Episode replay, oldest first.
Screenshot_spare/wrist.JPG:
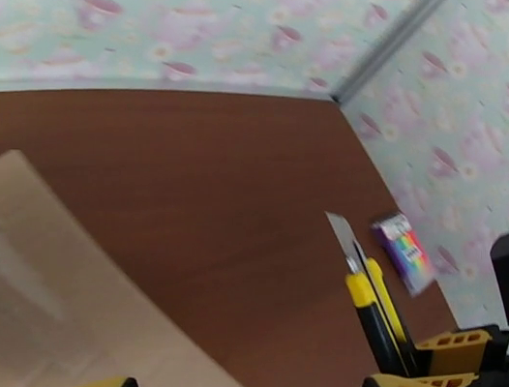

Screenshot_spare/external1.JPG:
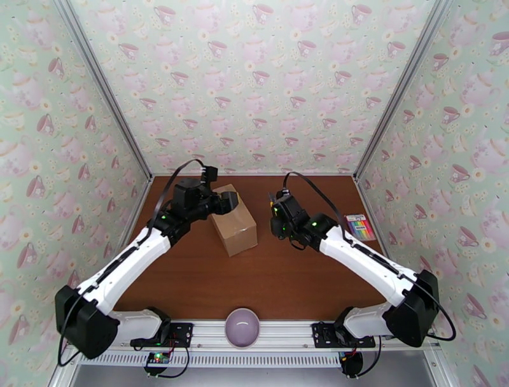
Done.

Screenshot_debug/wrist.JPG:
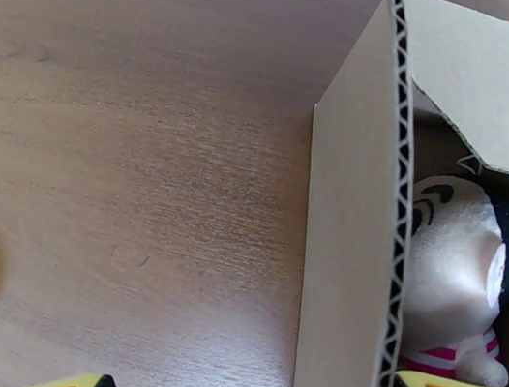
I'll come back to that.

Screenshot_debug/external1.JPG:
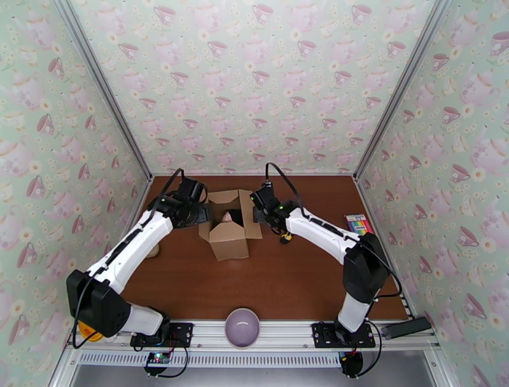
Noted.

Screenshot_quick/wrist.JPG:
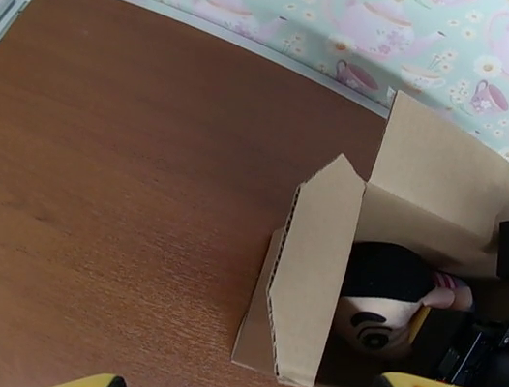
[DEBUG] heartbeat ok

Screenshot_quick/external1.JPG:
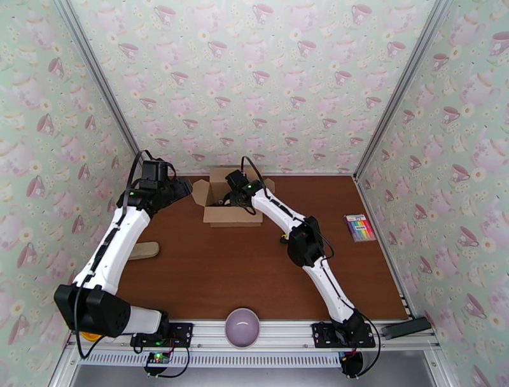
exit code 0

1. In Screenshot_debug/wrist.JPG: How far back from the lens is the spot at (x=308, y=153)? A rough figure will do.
29 centimetres
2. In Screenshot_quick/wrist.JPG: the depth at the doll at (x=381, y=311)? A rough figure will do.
30 centimetres
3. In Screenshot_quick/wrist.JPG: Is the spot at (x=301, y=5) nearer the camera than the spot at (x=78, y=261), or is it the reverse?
the spot at (x=78, y=261)
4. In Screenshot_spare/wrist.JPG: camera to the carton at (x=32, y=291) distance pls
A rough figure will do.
18 centimetres
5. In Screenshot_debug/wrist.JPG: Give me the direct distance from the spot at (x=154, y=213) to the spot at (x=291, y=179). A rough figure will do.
10 centimetres
